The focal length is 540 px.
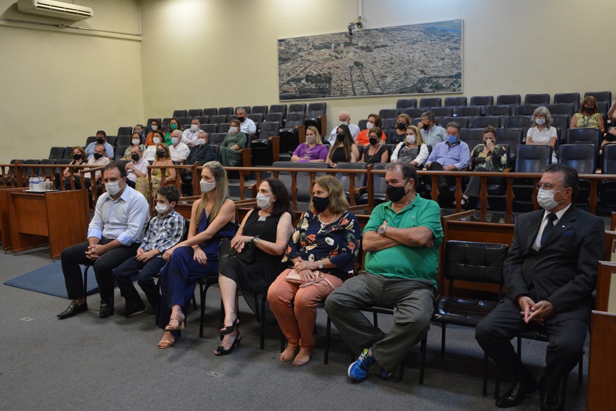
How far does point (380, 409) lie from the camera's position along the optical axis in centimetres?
264

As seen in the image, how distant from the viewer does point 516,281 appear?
285cm

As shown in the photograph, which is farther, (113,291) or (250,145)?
(250,145)

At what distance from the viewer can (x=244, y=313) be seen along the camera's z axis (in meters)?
4.11

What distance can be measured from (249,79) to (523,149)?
7177 mm

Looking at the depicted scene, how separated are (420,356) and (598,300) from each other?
119 cm

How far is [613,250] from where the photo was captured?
2.45 meters

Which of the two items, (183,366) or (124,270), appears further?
(124,270)

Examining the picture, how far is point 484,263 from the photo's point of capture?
3.20 meters

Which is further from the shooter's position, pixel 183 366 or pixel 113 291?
pixel 113 291

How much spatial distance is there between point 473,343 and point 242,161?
5.50 metres

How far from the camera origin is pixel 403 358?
2867 mm

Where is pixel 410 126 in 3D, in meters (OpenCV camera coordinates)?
(1.21, -0.92, 6.37)

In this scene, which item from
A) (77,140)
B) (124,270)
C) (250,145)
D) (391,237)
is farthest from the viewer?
(77,140)

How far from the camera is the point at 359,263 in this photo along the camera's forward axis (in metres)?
3.73

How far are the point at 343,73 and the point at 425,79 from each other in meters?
1.63

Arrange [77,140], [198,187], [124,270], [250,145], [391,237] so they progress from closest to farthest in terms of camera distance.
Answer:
1. [391,237]
2. [124,270]
3. [198,187]
4. [250,145]
5. [77,140]

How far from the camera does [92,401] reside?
275cm

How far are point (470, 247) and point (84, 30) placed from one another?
1121cm

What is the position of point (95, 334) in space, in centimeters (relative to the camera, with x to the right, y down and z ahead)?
(-149, 91, 372)

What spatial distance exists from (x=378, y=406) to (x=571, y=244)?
1.26 metres

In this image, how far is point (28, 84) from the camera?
429 inches

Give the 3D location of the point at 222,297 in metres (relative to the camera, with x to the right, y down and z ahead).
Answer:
(-0.55, 0.59, 3.46)
